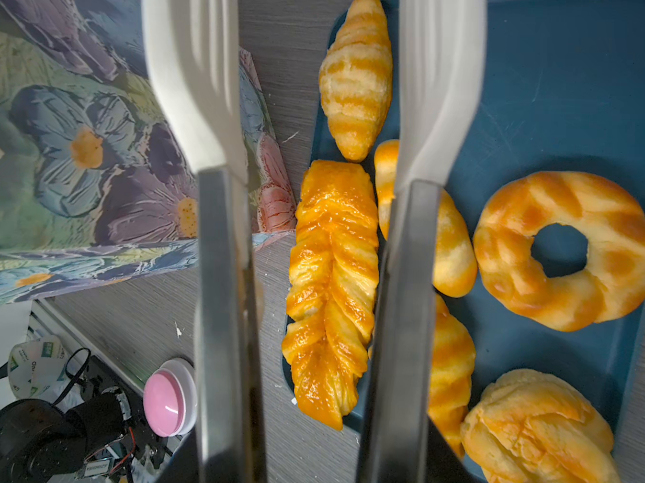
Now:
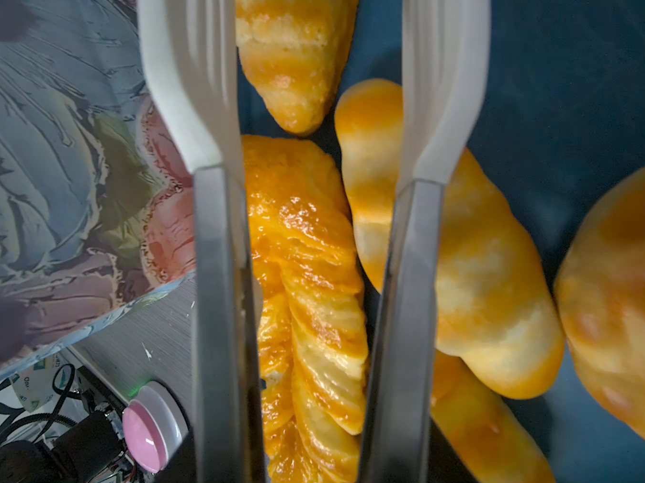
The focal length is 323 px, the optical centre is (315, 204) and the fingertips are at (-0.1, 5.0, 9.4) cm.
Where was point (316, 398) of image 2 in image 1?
[345, 308]
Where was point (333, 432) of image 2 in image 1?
[352, 333]
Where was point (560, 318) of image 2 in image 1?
[474, 251]
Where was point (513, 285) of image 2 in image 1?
[454, 230]
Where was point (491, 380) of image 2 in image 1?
[443, 283]
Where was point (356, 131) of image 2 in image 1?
[387, 159]
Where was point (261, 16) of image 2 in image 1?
[349, 103]
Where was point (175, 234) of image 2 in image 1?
[269, 208]
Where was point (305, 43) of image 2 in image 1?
[366, 118]
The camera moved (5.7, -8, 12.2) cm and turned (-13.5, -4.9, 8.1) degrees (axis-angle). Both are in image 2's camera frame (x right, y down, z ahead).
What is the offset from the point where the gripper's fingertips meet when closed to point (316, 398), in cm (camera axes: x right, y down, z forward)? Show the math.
Match in image 1: (345, 308)
Lens distortion: small
Without the rotation = (345, 308) rotated by (13.5, 4.9, -8.1) degrees = (380, 223)
Parallax in y = 223 − 398 = -175 px
Pixels from centre = 223 − 204 = 19 px
Depth = (focal length × move down − pixels from centre × move ahead) ÷ parallax = (323 × (-8) − 19 × 12.2) ÷ (-175) = (-2584 − 231.8) ÷ (-175) = -2815.8 ÷ (-175) = 16.1 cm
Right of the camera ≈ 0.1 cm
Down from the camera ≈ 9.0 cm
From the fingertips = (right, down, depth) − fingertips = (0.1, 9.0, 16.1) − (-0.1, 5.0, 9.4) = (0.2, 4.0, 6.7) cm
Between the fingers? no
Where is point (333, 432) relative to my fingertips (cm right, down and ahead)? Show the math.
Match in image 1: (352, 333)
Lens distortion: small
Without the rotation = (352, 333) rotated by (13.5, 4.9, -8.1) degrees = (389, 244)
Parallax in y = 244 − 432 = -188 px
Pixels from centre = 244 − 204 = 40 px
Depth = (focal length × move down − pixels from centre × move ahead) ÷ parallax = (323 × (-8) − 40 × 12.2) ÷ (-188) = (-2584 − 488) ÷ (-188) = -3072 ÷ (-188) = 16.3 cm
Right of the camera ≈ 0.9 cm
Down from the camera ≈ 10.8 cm
From the fingertips = (right, down, depth) − fingertips = (0.9, 10.8, 16.3) − (-0.1, 5.0, 9.4) = (1.0, 5.8, 6.9) cm
Between the fingers? no
